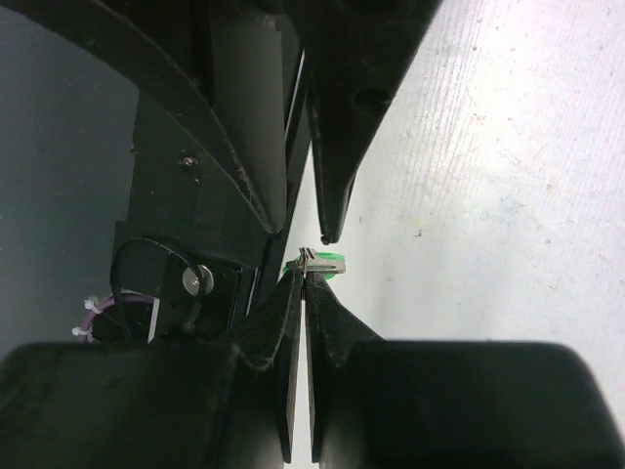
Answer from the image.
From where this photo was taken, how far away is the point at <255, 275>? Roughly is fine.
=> Approximately 35 centimeters
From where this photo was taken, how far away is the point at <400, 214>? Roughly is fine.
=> Approximately 32 centimeters
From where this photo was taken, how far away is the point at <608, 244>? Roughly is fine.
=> Approximately 30 centimeters
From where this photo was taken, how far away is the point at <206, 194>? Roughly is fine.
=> Approximately 34 centimeters
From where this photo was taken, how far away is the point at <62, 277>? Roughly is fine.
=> Approximately 38 centimeters
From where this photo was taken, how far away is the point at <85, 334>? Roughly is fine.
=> Approximately 38 centimeters
